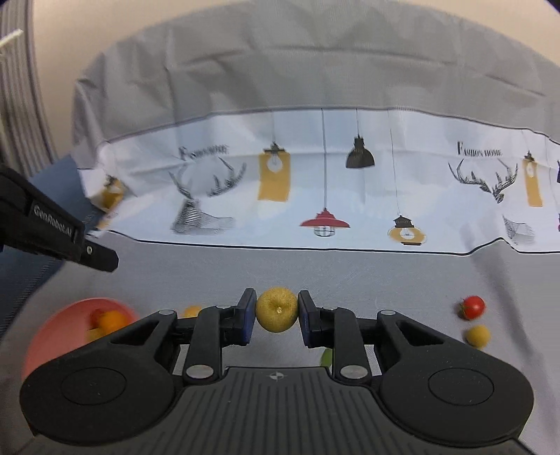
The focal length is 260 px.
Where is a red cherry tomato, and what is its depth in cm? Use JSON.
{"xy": [473, 307], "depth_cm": 24.1}
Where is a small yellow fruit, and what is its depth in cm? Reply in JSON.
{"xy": [478, 336], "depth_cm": 21.3}
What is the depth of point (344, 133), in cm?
47.5
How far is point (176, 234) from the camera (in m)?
0.444
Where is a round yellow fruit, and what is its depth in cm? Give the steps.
Location: (277, 314)
Endpoints: (277, 287), (277, 333)
Apparent size = 333 − 287 = 46 px
Actual size ≈ 2.4 cm
Depth = focal length × actual size / apparent size = 260 × 2.4 / 46 = 13.6 cm
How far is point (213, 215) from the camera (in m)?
0.477
